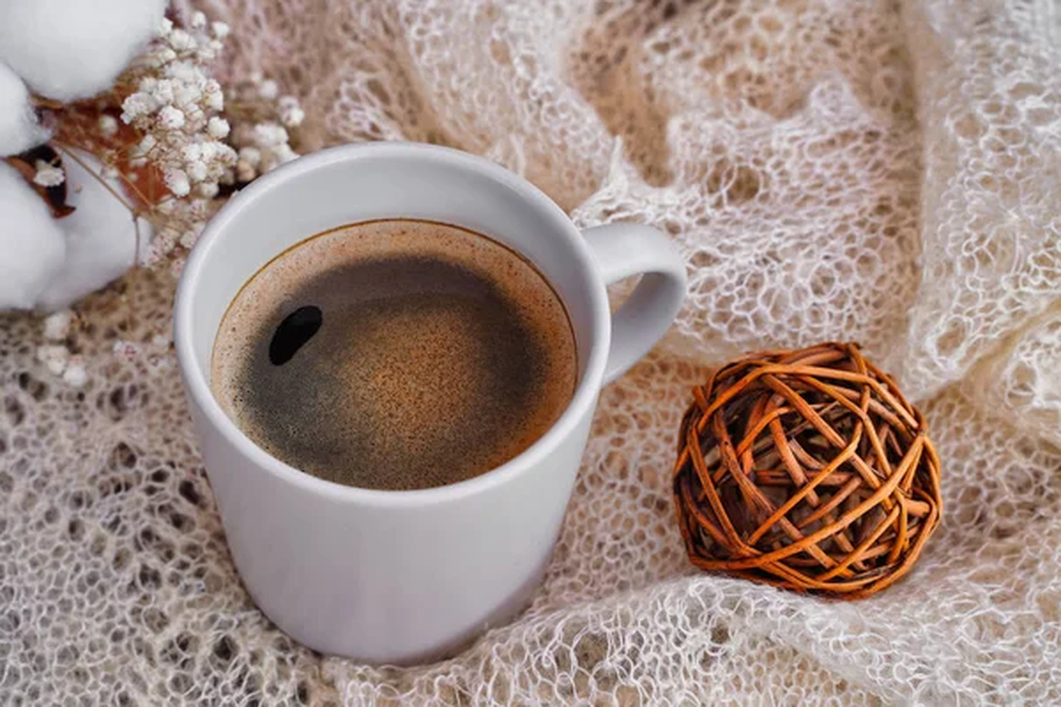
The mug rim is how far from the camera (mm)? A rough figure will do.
~314 mm
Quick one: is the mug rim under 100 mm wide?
Yes
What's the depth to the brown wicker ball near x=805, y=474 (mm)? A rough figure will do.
~348 mm
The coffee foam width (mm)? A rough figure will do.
~73 mm
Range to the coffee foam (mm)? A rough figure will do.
~362 mm
